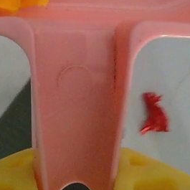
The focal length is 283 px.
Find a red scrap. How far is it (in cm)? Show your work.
Pixel: (153, 114)
Opposite edges: (154, 92), (154, 131)
Apparent size = 131 - 92 = 39 px
Actual size ≈ 6.5 cm
Distance from the camera = focal length × actual size / apparent size = 283 × 6.5 / 39 = 47.2 cm
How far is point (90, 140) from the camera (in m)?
0.073
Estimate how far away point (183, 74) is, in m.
0.539
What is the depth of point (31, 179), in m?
0.076
